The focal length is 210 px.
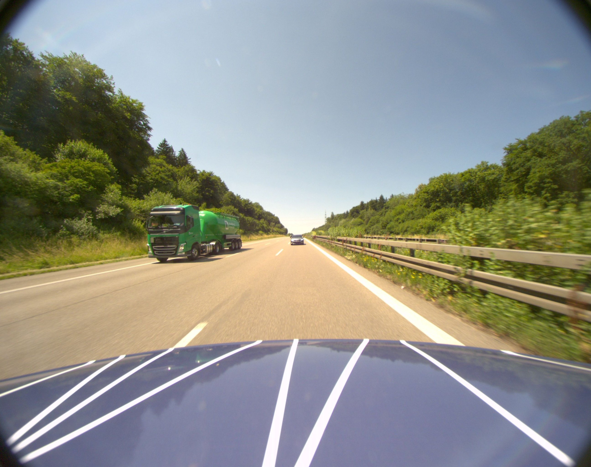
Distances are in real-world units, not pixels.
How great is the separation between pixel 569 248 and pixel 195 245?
15864 mm

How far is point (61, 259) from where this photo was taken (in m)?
13.7

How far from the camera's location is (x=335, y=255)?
14.7 meters

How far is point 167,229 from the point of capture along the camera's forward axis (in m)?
12.7

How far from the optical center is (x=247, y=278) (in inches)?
318

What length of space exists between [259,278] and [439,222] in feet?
168

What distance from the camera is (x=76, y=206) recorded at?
19.9 m

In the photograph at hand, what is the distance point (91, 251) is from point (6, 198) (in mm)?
5643

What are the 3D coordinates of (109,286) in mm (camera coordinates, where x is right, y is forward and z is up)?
(-6843, 7597, -1846)

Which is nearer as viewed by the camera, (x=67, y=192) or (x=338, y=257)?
(x=338, y=257)

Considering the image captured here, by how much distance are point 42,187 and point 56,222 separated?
3.62 meters

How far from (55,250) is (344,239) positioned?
20324mm

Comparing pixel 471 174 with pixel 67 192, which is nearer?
pixel 67 192

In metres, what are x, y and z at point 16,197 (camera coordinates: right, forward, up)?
(-19.95, 14.79, 2.74)

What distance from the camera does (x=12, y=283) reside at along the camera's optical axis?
883 centimetres

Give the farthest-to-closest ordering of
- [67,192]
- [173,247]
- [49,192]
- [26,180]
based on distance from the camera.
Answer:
1. [67,192]
2. [49,192]
3. [26,180]
4. [173,247]

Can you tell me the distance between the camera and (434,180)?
2218 inches

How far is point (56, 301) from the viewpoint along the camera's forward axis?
587 cm

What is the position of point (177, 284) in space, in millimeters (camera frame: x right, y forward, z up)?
(-4239, 7395, -1747)

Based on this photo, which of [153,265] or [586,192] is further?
[586,192]

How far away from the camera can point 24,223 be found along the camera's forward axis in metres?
14.1

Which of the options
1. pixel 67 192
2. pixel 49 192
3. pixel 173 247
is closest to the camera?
pixel 173 247

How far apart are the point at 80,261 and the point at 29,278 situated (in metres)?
5.16
